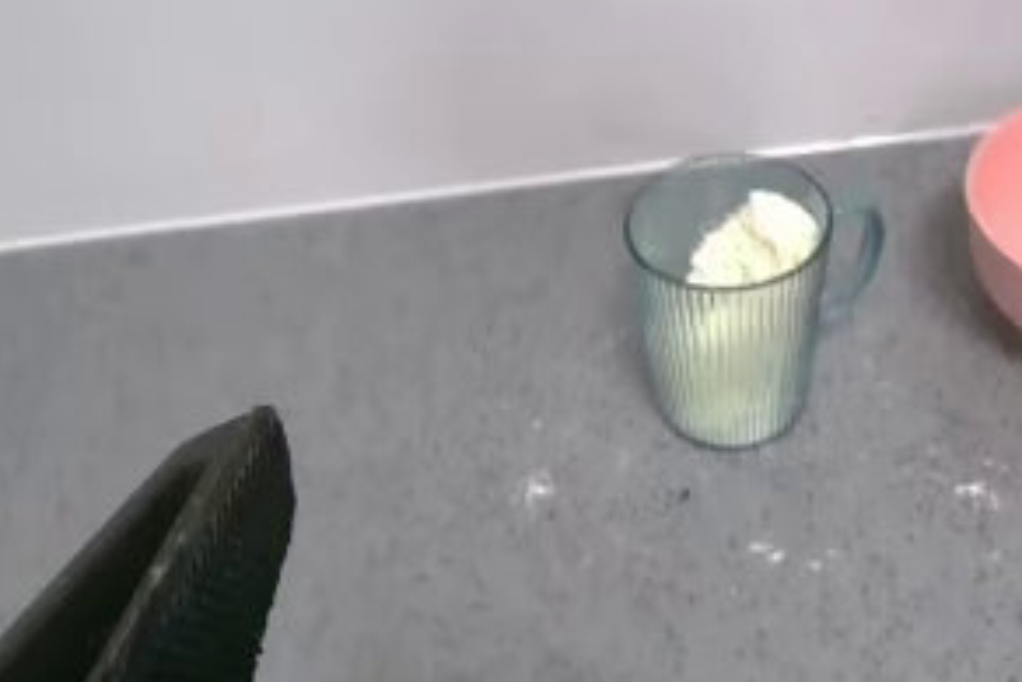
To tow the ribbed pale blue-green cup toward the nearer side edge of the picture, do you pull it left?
no
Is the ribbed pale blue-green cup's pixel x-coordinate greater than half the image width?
yes
